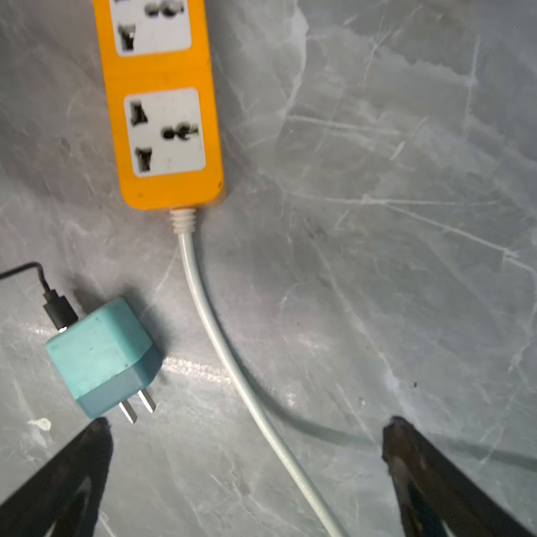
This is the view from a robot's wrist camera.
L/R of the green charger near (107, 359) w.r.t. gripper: left
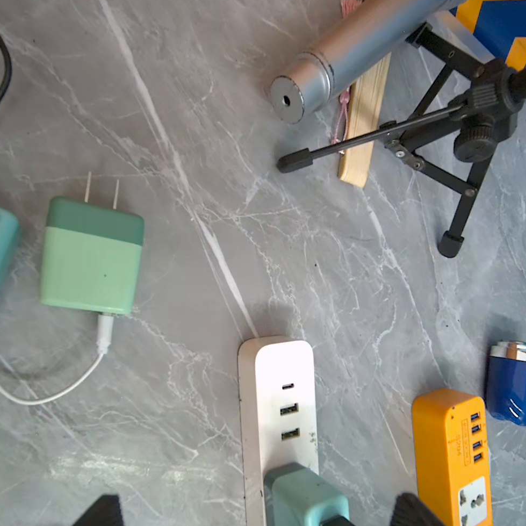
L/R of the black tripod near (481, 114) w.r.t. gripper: right
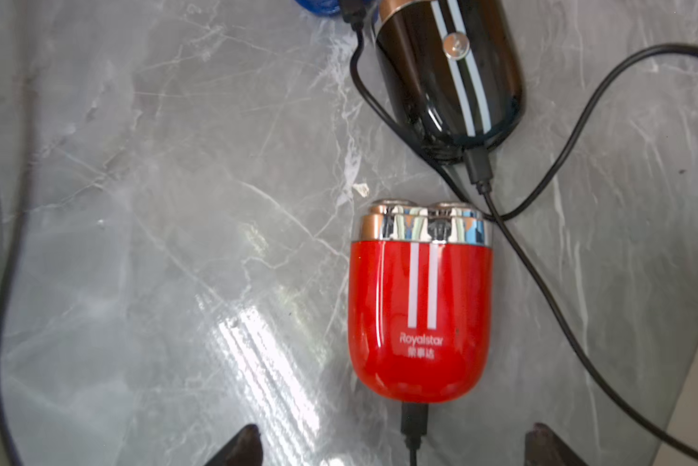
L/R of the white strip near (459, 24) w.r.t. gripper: right
